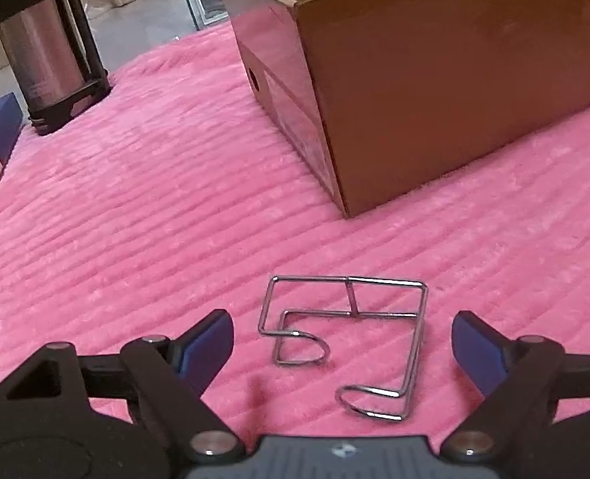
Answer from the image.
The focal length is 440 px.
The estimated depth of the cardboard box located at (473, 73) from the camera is 21.2 cm.
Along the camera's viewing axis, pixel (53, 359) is 8.8 cm out.
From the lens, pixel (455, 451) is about 5.7 cm away.
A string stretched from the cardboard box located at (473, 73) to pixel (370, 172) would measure 8.0 cm.
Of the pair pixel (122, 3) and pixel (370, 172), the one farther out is pixel (122, 3).
